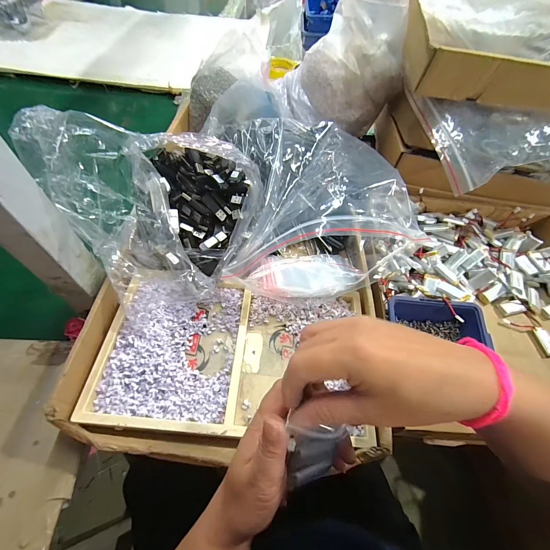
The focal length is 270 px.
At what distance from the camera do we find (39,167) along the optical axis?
268 mm

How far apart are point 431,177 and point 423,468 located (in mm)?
1153

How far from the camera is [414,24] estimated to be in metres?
0.401

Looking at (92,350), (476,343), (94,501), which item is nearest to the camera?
(476,343)

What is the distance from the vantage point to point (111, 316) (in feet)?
1.143

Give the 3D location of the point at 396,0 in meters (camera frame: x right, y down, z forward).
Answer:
(0.176, -0.397, 0.396)

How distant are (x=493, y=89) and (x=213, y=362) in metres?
0.529

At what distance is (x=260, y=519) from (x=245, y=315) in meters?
0.216

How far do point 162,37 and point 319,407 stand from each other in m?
1.194

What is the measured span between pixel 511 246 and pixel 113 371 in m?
0.630

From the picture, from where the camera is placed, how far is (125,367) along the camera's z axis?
319mm

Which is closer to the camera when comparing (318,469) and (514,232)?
(318,469)

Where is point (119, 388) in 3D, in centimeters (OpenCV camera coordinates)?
(-17.6, 12.8, 30.9)

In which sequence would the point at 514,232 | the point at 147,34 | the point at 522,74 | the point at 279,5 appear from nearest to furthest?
the point at 522,74
the point at 514,232
the point at 147,34
the point at 279,5

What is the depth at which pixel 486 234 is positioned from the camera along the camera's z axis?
46.5cm

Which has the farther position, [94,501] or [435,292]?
[94,501]

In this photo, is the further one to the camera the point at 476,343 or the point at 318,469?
the point at 318,469

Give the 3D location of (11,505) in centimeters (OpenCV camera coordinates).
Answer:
(-26.1, 22.9, 27.2)

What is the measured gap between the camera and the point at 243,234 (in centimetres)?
38.5

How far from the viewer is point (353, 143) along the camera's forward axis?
42.3 centimetres

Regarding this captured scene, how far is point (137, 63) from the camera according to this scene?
2.574ft

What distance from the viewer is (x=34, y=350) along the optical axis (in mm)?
344

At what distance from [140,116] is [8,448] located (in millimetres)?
715
